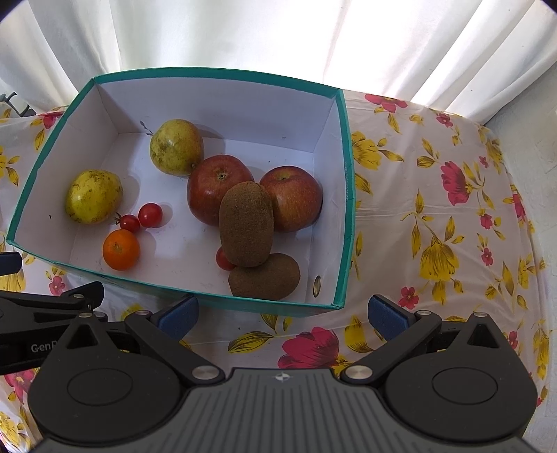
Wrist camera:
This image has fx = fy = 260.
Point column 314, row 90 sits 23 cm from the camera.
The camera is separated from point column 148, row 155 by 29 cm.
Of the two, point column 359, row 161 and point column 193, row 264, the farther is point column 359, row 161.
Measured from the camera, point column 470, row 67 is 29 cm away.
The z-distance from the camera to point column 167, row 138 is 24 cm.
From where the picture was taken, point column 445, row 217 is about 32 cm away.
